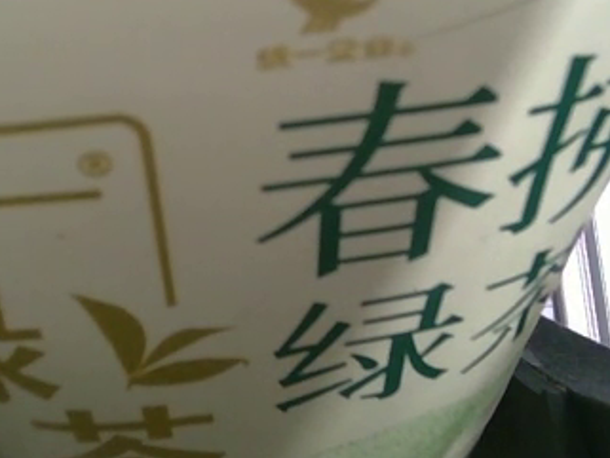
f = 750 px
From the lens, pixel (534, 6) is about 0.044m away.
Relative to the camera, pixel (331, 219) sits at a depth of 0.052m.
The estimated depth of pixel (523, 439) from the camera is 0.081m.
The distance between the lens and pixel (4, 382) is 0.062m.
